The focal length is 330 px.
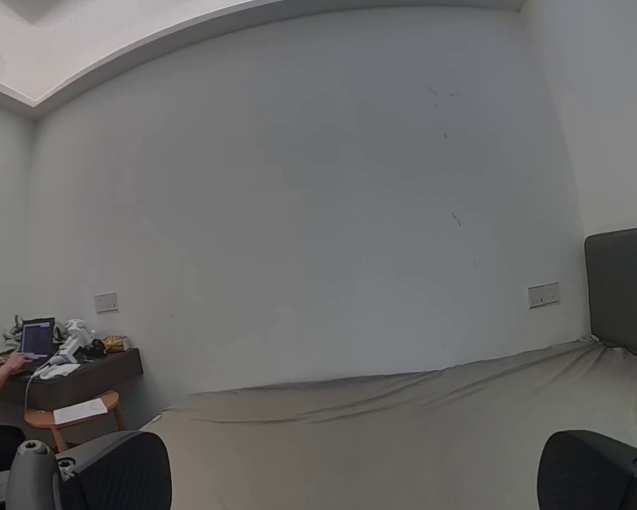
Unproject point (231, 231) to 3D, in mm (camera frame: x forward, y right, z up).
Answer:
(1457, -398, 108)

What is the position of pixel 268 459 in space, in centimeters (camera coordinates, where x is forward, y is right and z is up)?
(79.1, -15.4, -56.9)

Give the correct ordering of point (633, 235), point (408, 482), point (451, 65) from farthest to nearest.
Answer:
1. point (451, 65)
2. point (633, 235)
3. point (408, 482)

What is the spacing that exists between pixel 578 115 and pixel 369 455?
168.0 cm

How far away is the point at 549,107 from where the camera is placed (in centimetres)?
128.2

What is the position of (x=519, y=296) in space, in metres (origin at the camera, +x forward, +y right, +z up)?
(1.272, 0.903, -0.180)

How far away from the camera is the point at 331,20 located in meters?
1.449

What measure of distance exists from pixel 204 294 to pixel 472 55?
5.822 ft

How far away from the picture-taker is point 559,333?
1228 mm

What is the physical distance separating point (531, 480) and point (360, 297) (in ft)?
3.220

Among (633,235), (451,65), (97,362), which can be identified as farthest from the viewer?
(451,65)

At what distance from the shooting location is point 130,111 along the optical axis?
61.71 inches

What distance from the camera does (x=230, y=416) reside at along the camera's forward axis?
1.126m

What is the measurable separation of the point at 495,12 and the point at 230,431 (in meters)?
2.402

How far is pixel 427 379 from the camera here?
120.2 centimetres

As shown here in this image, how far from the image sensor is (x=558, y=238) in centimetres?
125.6

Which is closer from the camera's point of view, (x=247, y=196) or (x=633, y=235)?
(x=633, y=235)

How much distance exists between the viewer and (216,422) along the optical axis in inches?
42.53

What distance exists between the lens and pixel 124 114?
157.1 centimetres

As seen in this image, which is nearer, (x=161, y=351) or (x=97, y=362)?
(x=97, y=362)

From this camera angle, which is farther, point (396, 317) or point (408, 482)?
point (396, 317)

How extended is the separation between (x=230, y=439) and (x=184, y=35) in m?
1.924

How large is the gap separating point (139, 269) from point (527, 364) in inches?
73.31
